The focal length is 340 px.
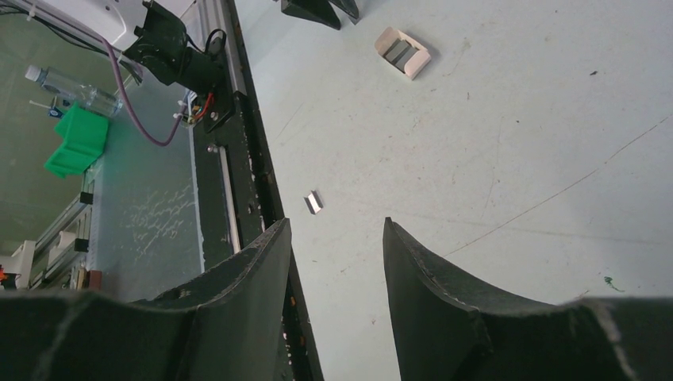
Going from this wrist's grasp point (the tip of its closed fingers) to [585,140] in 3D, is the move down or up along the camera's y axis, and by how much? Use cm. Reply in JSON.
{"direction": "up", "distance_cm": 5.4}

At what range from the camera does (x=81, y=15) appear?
428mm

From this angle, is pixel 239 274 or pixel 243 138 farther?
pixel 243 138

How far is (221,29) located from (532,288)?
0.644 meters

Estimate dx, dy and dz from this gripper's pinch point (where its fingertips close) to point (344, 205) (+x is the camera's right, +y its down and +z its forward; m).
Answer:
(0.006, 0.000, 0.220)

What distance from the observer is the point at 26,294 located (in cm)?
3.5

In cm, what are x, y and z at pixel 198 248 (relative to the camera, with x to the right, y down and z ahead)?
(-20.3, 8.4, 49.3)

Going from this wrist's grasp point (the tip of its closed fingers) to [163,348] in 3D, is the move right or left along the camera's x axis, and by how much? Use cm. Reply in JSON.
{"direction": "left", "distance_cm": 2.3}

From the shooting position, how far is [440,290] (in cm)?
7.6

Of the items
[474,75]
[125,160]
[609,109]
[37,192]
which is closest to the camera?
[609,109]

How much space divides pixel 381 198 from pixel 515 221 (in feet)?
0.407

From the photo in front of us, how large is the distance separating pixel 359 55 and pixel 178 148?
0.378 metres

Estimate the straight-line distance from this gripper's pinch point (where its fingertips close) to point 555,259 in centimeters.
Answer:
18.7

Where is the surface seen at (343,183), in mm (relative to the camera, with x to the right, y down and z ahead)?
(4, -8, 377)

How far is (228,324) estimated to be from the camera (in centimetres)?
6.6

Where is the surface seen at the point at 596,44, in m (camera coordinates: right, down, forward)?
(0.203, -0.116, 0.268)

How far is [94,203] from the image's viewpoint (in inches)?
30.71

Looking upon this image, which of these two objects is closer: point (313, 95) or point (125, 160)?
point (313, 95)

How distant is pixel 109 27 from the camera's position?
1.454 feet

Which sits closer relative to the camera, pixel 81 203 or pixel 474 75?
pixel 474 75

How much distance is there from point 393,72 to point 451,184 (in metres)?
0.151

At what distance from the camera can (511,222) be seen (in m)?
0.268

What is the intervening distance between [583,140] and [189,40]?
56.8cm

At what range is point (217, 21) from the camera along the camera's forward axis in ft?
2.175

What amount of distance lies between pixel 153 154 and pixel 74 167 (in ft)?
1.167

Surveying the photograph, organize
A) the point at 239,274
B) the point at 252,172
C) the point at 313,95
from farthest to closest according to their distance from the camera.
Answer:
the point at 252,172 → the point at 313,95 → the point at 239,274

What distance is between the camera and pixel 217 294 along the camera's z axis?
73mm
